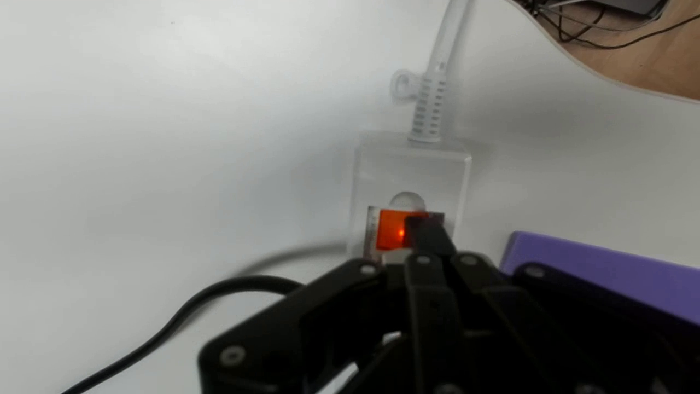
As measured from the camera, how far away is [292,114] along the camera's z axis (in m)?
0.200

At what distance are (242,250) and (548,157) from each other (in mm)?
170

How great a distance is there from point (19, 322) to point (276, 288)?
0.196 meters

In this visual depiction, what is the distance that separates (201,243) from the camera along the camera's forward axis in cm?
22.6

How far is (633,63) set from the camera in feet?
2.915

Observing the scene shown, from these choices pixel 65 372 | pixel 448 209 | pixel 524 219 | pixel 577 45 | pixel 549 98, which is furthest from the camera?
pixel 577 45

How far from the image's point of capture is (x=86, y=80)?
199 millimetres

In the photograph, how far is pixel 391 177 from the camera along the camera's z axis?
0.169 meters

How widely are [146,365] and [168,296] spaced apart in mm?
56

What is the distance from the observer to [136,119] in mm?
204

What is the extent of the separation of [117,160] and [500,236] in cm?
20.8

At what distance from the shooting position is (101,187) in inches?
8.56

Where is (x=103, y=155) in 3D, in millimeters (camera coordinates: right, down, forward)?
(-131, -23, 211)

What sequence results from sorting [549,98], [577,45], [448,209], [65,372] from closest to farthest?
[448,209] → [549,98] → [65,372] → [577,45]

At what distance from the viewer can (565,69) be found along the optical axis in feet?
0.617

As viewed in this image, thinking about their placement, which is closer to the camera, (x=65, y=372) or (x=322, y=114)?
(x=322, y=114)

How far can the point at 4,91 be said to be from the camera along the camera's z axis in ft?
0.664

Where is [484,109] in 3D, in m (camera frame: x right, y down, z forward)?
(0.065, -0.043, 0.196)

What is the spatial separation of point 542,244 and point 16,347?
32.6cm

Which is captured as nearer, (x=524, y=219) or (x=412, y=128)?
(x=412, y=128)

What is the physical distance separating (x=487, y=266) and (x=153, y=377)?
0.236 meters

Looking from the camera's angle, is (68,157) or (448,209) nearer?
(448,209)

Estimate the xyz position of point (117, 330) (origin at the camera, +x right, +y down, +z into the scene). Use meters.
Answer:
(-0.145, 0.082, 0.248)
